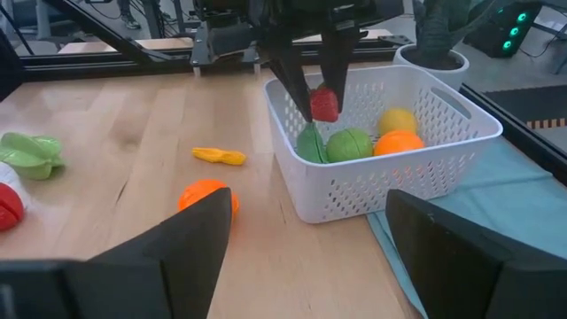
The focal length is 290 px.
Query: Should someone who says the yellow lemon appears right of the gripper in the wrist camera view be corrected?
Result: no
Query: Scanning the photo from its right edge to its left, does the centre come after or before the yellow lemon?
Result: after
